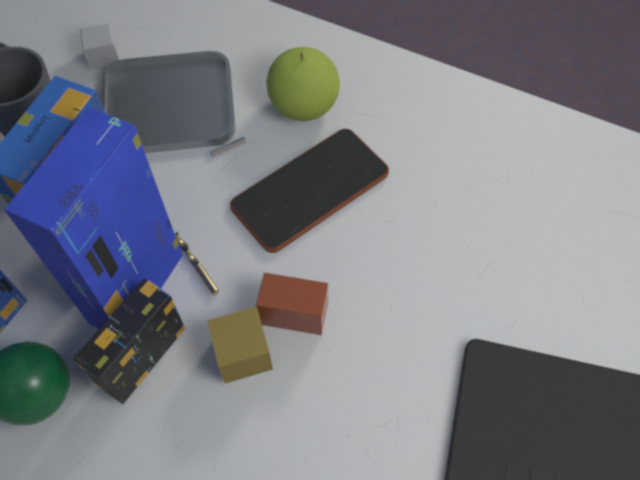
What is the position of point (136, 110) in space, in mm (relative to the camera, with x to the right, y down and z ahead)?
(-193, -136, 750)

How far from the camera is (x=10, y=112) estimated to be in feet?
2.046

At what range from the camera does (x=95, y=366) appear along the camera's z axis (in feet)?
1.777

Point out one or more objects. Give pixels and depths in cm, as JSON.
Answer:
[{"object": "tray", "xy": [172, 99], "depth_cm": 75.7}, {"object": "box", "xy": [97, 216], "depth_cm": 50.0}]

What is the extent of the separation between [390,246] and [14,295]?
0.339 metres

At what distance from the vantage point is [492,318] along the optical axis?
0.635 meters

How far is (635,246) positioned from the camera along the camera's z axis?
670mm

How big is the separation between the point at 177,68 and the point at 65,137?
1.012 feet

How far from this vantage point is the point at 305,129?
74.0 cm

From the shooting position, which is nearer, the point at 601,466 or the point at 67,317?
the point at 601,466

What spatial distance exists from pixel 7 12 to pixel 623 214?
710mm

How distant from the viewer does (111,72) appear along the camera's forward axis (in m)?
0.775

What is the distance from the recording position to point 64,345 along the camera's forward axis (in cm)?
62.6

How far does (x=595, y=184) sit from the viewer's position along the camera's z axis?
27.73 inches

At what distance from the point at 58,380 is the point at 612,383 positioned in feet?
1.476

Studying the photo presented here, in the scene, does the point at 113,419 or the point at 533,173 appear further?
the point at 533,173

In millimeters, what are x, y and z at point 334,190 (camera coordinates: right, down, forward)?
(14, -48, 693)

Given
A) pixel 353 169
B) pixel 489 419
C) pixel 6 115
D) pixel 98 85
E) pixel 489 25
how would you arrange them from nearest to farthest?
pixel 489 419 → pixel 6 115 → pixel 353 169 → pixel 98 85 → pixel 489 25
